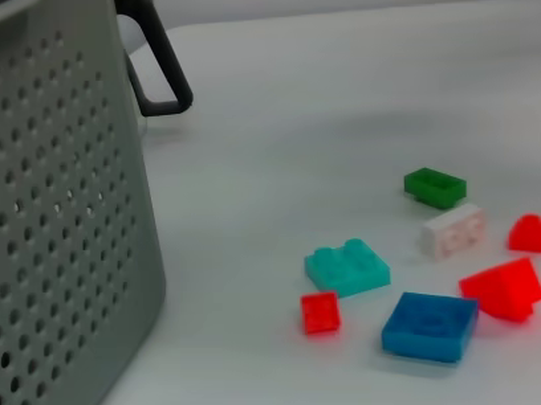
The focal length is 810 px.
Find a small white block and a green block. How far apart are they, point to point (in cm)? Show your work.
Small white block: pixel (454, 230), depth ≈ 38.9 cm
Green block: pixel (430, 187), depth ≈ 43.1 cm
Offset in the image plane ≈ 2.8 cm
Depth offset = 43.1 - 38.9 = 4.2 cm
Distance = √(offset in the image plane² + depth offset²) = √(2.8² + 4.2²) = 5.0 cm
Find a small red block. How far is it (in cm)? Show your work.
Position in the image: (321, 314)
Edge pixels: (318, 294), (322, 331)
Size in the image = √((322 - 318)² + (331 - 294)²) = 37 px
Actual size ≈ 1.6 cm
Distance from the camera = focal length × actual size / size in the image = 810 × 1.6 / 37 = 35.0 cm
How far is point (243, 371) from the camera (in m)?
0.34
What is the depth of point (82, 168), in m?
0.30
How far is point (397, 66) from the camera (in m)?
0.65
